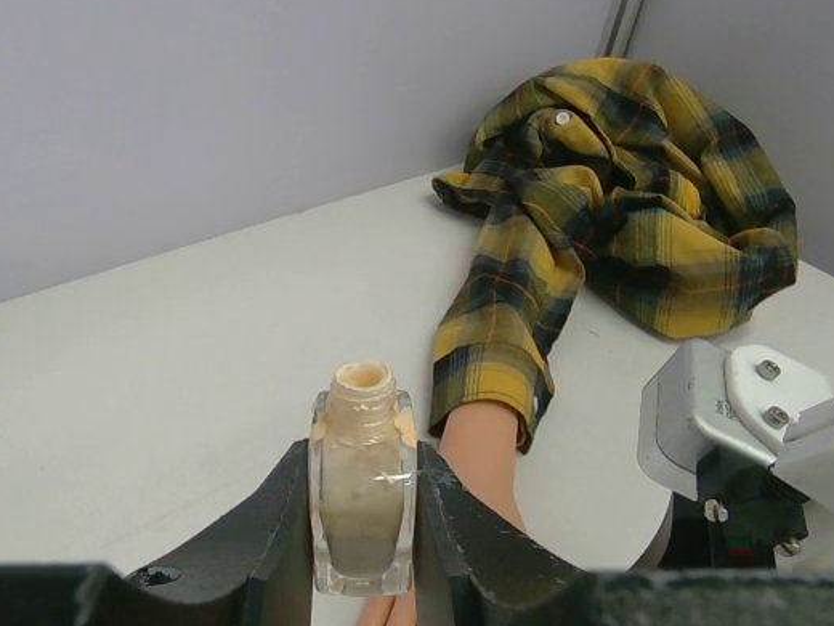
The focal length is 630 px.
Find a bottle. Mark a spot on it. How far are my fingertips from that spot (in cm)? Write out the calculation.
Where the fingertips would meet: pixel (365, 456), depth ~ 14.9 cm
Bottle: pixel (363, 426), depth ~ 11.7 cm
Forward = object depth - fingertip depth = 11.7 - 14.9 = -3.2 cm
Right of the fingertips ~ 0.0 cm
Down from the fingertips ~ -0.9 cm
Distance = sqrt(forward**2 + right**2 + down**2) = sqrt((-3.2)**2 + 0.0**2 + (-0.9)**2) = 3.3 cm
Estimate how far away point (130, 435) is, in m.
0.415
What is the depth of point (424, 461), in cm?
13.2
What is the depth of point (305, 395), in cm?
45.1
